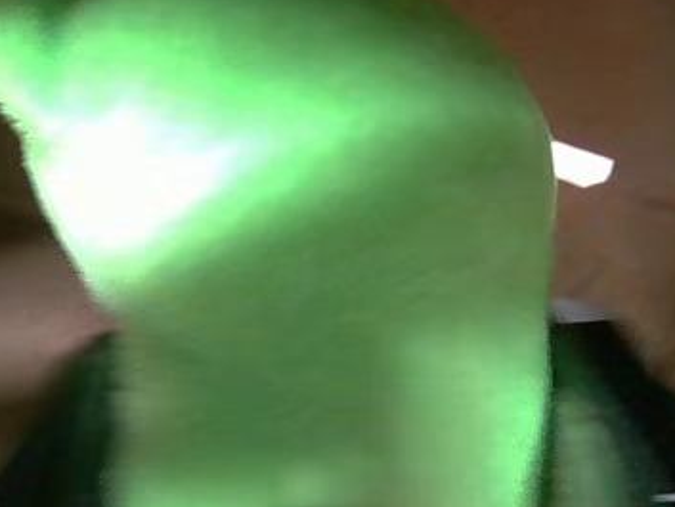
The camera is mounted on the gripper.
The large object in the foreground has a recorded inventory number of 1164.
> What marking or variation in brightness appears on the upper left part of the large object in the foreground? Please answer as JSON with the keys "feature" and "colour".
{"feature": "bright glare patch", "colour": "white"}
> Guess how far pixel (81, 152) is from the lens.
73 mm.
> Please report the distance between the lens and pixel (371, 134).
73 mm.
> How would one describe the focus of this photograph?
Blurry overall
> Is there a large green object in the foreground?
Yes, a large green object fills much of the foreground.
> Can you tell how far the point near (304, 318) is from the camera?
72 mm.
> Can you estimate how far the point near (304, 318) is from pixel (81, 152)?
27 mm.
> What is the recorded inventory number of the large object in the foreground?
1164
